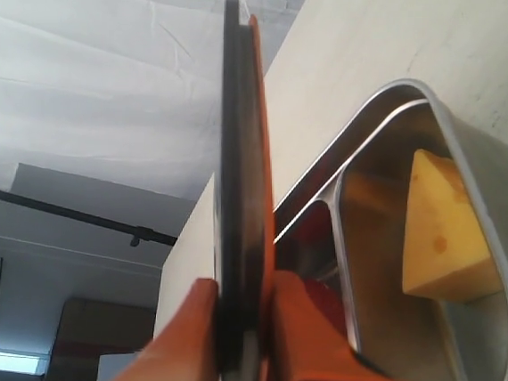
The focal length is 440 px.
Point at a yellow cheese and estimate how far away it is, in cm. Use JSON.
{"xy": [448, 261], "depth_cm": 18.5}
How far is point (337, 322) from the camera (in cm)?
25.3
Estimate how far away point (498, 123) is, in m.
0.217
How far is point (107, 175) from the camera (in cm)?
88.4
